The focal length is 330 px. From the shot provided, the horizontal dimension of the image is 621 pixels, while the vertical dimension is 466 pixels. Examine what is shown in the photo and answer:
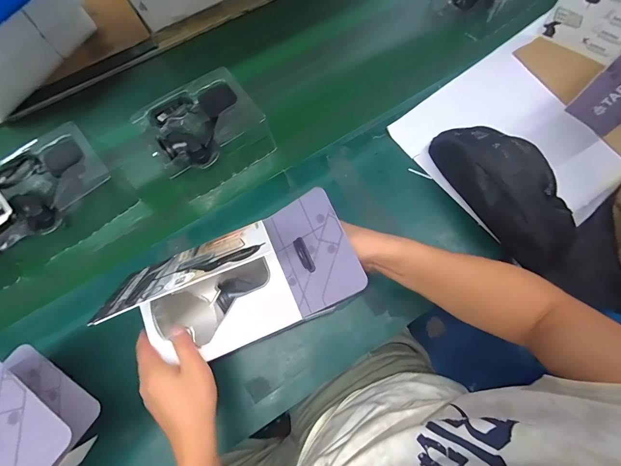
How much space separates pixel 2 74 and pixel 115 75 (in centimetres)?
18.7

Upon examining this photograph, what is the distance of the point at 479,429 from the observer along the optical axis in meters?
0.29

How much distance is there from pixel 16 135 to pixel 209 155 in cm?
42.3

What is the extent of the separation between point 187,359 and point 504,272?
0.40 m

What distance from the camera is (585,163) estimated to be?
2.252 feet

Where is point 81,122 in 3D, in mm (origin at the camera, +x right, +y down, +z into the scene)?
(-466, -224, 679)

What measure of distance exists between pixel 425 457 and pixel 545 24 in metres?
0.83

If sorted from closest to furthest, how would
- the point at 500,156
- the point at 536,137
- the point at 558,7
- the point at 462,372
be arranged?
the point at 500,156 → the point at 558,7 → the point at 536,137 → the point at 462,372

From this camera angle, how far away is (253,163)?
624 mm

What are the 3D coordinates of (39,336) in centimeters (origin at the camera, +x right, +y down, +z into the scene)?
(-43.0, 16.5, 53.0)

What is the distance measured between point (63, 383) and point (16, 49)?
0.61m

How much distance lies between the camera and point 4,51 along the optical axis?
60.9 centimetres

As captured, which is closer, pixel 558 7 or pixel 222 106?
pixel 222 106

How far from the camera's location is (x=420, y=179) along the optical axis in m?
0.61

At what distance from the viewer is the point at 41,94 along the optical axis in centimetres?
69.9

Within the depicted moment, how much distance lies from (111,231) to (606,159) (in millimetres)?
939

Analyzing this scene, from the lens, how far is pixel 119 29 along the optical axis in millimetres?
725

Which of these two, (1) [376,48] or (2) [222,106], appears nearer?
(2) [222,106]

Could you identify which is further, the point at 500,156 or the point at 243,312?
the point at 500,156

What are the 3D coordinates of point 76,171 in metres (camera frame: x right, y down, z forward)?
(-0.417, -0.109, 0.596)

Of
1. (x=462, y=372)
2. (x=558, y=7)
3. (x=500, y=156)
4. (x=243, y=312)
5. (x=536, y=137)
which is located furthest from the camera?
(x=462, y=372)

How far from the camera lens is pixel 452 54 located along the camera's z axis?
804mm

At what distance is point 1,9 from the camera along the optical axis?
56.4 cm
